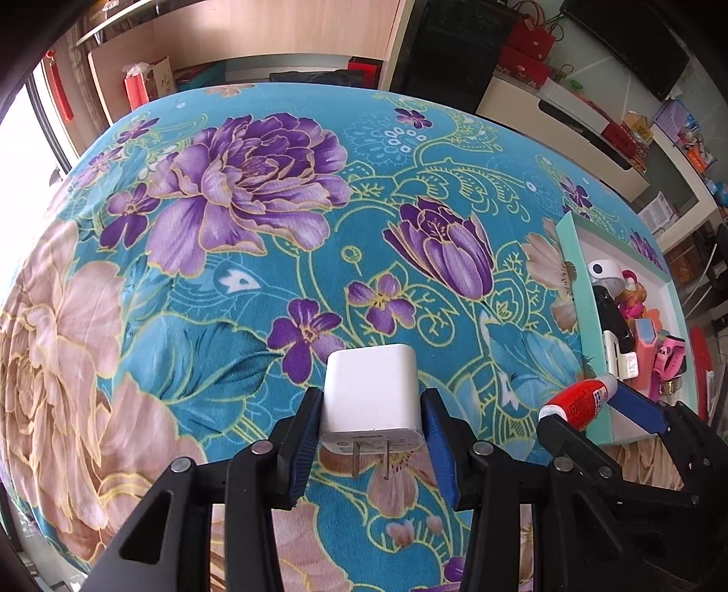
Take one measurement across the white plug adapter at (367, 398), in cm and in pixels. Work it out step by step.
True size ≈ 4.6 cm
Edge pixels: (362, 347), (373, 453)
Size in the image = √((373 - 362)² + (453 - 347)²) = 107 px
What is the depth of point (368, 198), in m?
0.206
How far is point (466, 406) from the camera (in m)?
0.158
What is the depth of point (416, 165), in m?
0.231
